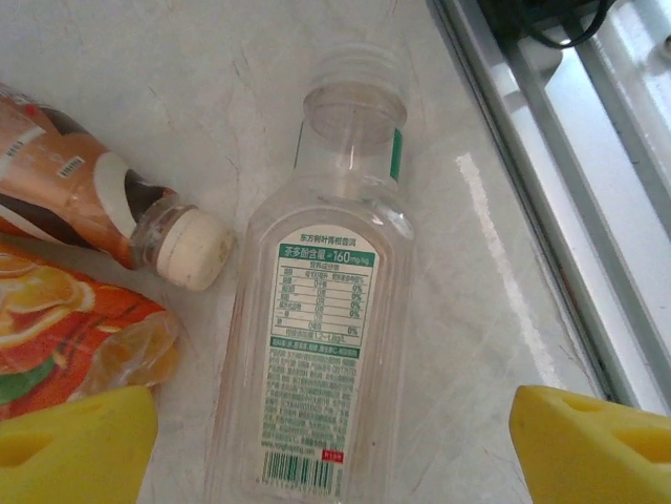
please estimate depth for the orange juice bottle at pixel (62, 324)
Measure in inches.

About 5 in from the camera.

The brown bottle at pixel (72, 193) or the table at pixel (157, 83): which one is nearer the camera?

That would be the brown bottle.

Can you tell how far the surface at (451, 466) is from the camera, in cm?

The depth is 16 cm.

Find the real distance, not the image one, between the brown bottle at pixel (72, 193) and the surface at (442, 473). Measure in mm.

About 181 mm.

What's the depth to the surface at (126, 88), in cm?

The camera is 21 cm from the surface at (126, 88).

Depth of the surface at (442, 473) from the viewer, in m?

Roughly 0.16 m from the viewpoint.

